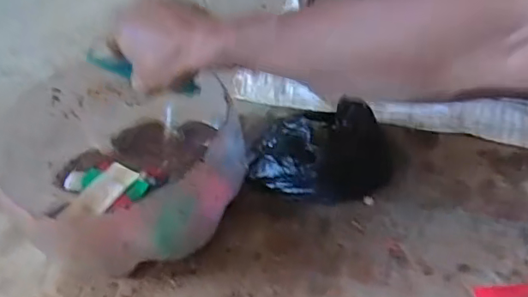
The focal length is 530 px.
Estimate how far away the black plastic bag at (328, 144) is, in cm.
61.2
